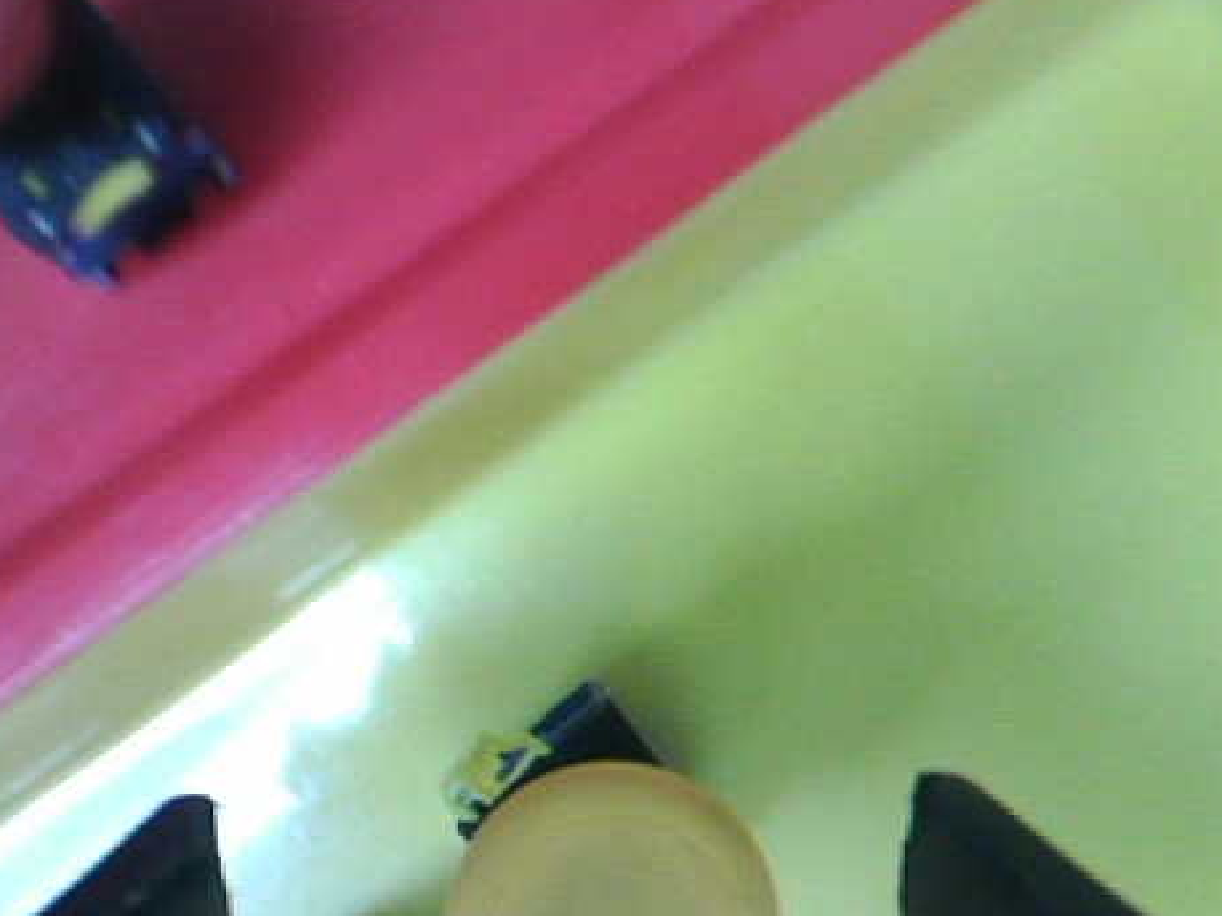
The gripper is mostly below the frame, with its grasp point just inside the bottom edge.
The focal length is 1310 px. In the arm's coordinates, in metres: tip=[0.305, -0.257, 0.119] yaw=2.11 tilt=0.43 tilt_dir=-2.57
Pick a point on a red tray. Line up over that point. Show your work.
Red tray: at (464, 107)
Spot straight below the gripper: (596, 829)
Gap right in the picture ≈ -0.020 m
Gap up in the picture ≈ 0.110 m
Picture right, in the arm's axes = (cos(yaw), sin(yaw)) = (cos(2.11), sin(2.11)) = (-0.513, 0.858)
Picture up, in the arm's axes = (-sin(yaw), cos(yaw)) = (-0.858, -0.513)
Move = gap right × picture right + gap up × picture up = -0.020 × (-0.513, 0.858) + 0.110 × (-0.858, -0.513) = (-0.084, -0.074) m
Goal = tip + move = (0.305, -0.257) + (-0.084, -0.074) = (0.221, -0.331) m
Length of the move = √((-0.084)² + (-0.074)²) = 0.112 m
Lined up to begin with (within 0.02 m)? 0.112 ≥ 0.02, so no
